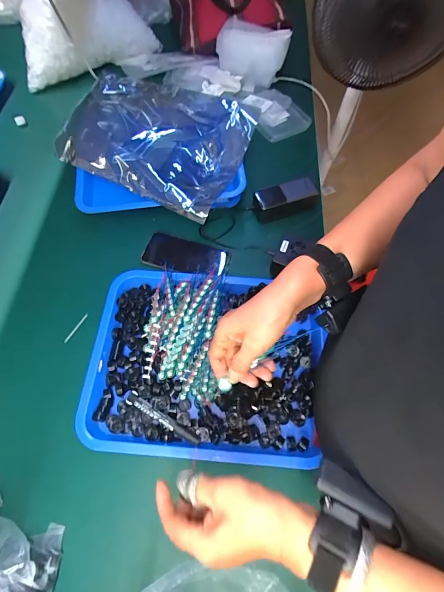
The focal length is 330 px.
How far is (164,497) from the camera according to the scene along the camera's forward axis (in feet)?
1.053

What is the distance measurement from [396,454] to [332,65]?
0.750m

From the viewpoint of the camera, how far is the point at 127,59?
2.713 ft

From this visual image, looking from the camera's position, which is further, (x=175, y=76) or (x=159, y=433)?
(x=175, y=76)

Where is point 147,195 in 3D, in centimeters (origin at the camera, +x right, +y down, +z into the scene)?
(-14.5, -19.4, 64.4)

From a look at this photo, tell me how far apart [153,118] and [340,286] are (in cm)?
55.4

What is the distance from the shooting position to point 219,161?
2.186 feet

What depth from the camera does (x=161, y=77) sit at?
832mm

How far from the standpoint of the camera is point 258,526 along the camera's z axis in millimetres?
281

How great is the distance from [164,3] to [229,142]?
1.679 feet

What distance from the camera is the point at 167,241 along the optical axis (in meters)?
0.717

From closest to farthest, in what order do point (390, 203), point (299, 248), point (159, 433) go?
point (390, 203), point (159, 433), point (299, 248)

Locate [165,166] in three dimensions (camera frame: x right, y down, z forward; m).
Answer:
(-0.117, -0.267, 0.687)

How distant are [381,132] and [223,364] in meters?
1.598

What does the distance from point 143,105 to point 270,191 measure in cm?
31.8

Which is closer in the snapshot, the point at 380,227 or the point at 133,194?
the point at 380,227

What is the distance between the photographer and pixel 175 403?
1.733 feet

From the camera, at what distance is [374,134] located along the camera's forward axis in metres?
1.545

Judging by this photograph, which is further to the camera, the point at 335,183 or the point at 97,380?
the point at 335,183

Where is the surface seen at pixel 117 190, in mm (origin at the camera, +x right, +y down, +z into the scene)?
(-200, -202, 639)

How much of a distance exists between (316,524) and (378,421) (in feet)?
0.322

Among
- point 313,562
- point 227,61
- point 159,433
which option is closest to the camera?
point 313,562

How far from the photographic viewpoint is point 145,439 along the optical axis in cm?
49.5
